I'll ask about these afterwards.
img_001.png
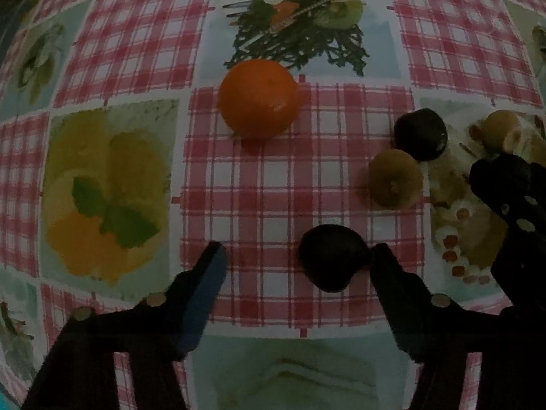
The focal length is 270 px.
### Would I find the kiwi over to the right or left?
right

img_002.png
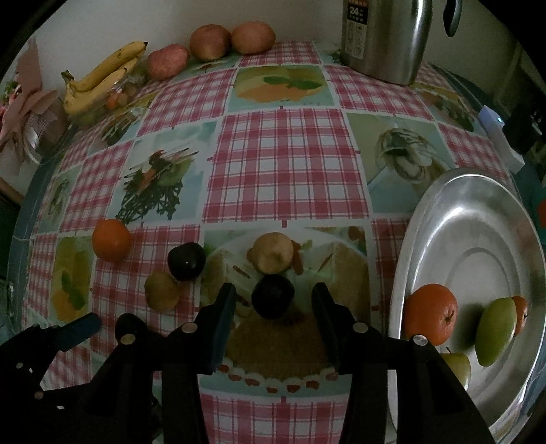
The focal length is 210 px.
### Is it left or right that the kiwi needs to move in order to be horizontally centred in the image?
right

